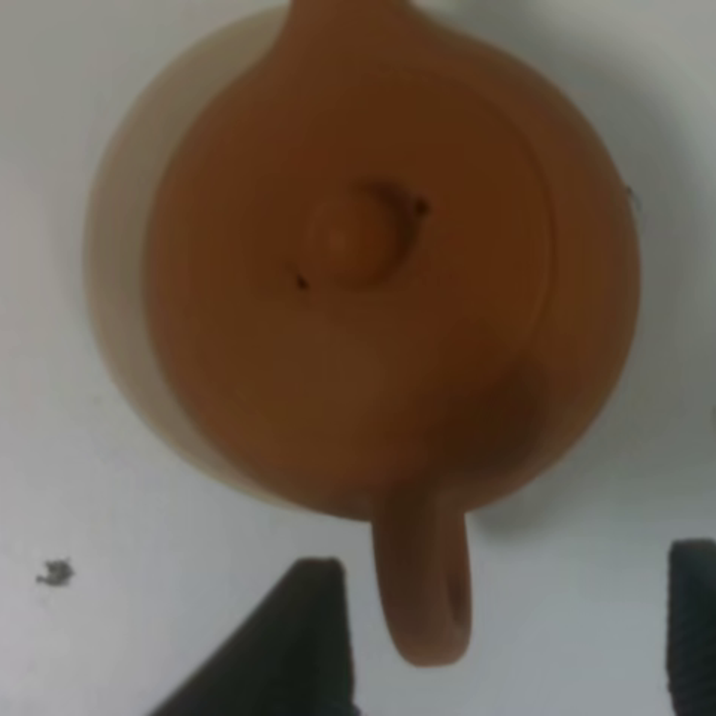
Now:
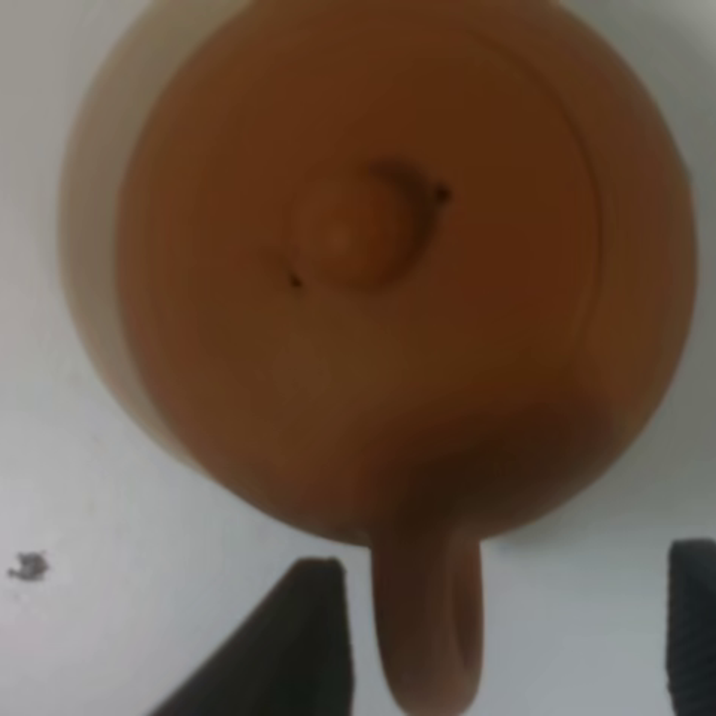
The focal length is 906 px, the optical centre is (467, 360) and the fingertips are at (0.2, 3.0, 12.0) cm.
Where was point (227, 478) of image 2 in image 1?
[241, 461]
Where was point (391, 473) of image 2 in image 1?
[388, 441]
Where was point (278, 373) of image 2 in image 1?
[287, 359]
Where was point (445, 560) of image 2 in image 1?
[434, 519]
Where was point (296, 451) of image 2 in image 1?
[303, 425]
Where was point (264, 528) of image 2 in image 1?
[269, 524]
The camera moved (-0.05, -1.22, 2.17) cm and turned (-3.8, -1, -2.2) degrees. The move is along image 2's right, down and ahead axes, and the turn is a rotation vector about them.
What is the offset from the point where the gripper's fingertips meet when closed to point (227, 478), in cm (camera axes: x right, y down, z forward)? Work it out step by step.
Match in image 1: (241, 461)
Lens distortion: small
Without the rotation = (241, 461) rotated by (3.8, 1, 2.2) degrees = (256, 392)
Disparity in y = 392 - 478 = -86 px
Pixels from centre = 392 - 360 = 32 px
Depth = (focal length * move down - pixels from centre * move ahead) / disparity = (906 * (-1.22) - 32 * 2.17) / (-86) = (-1105.32 - 69.44) / (-86) = -1174.76 / (-86) = 13.7 cm
Right of the camera = (x - centre x) * depth / focal length = (227 - 467) * 13.7 / 906 = -3.6 cm
Down from the camera = (y - centre y) * depth / focal length = (478 - 360) * 13.7 / 906 = 1.8 cm
From the fingertips = (right, down, depth) - fingertips = (-3.6, 1.8, 13.7) - (0.2, 3.0, 12.0) = (-3.8, -1.2, 1.7) cm
Between the fingers? no
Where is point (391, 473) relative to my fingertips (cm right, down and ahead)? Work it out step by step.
Match in image 1: (388, 441)
Lens distortion: small
Without the rotation = (388, 441) rotated by (3.8, 1, 2.2) degrees = (402, 378)
Disparity in y = 378 - 473 = -95 px
Pixels from centre = 378 - 360 = 18 px
Depth = (focal length * move down - pixels from centre * move ahead) / disparity = (906 * (-1.22) - 18 * 2.17) / (-95) = (-1105.32 - 39.06) / (-95) = -1144.38 / (-95) = 12.0 cm
Right of the camera = (x - centre x) * depth / focal length = (391 - 467) * 12.0 / 906 = -1.0 cm
Down from the camera = (y - centre y) * depth / focal length = (473 - 360) * 12.0 / 906 = 1.5 cm
From the fingertips = (right, down, depth) - fingertips = (-1.0, 1.5, 12.0) - (0.2, 3.0, 12.0) = (-1.2, -1.5, 0.0) cm
Between the fingers? maybe
